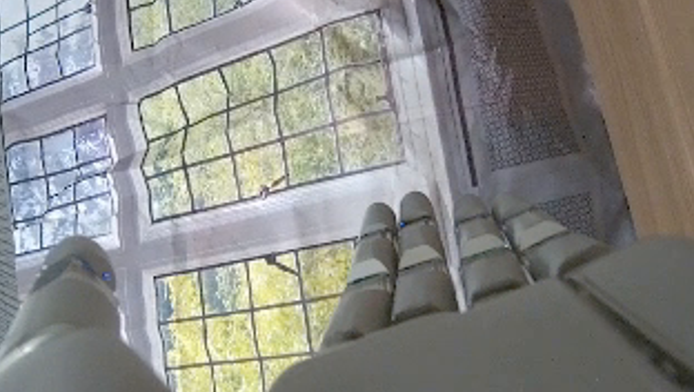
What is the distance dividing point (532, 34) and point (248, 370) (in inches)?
18.85

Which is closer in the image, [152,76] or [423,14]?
[423,14]

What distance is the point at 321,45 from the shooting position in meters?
0.56

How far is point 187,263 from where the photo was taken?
61.5 centimetres

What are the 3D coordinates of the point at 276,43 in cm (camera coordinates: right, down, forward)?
(-8.3, -16.5, 58.3)

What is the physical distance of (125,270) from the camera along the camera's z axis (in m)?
0.65

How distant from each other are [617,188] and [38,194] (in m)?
0.77

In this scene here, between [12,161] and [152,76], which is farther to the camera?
[12,161]

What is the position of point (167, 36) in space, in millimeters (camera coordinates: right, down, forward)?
(-235, -192, 645)

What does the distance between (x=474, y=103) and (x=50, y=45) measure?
0.61 metres

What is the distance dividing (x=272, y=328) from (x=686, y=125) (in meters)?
0.43

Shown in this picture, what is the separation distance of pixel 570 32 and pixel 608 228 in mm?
203

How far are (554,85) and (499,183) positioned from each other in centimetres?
12.2

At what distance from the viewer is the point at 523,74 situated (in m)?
0.54

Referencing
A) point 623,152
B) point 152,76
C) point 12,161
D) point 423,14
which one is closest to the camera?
point 623,152

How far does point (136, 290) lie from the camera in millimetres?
638

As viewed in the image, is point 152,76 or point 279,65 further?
point 152,76

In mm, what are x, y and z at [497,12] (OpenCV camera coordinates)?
(164, -185, 547)

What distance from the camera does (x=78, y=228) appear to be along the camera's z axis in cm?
68.5

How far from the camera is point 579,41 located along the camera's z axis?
55.5cm

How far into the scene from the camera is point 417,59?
540mm

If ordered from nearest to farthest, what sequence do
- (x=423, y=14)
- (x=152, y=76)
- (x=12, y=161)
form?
(x=423, y=14) → (x=152, y=76) → (x=12, y=161)

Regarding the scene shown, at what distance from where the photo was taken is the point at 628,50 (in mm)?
439
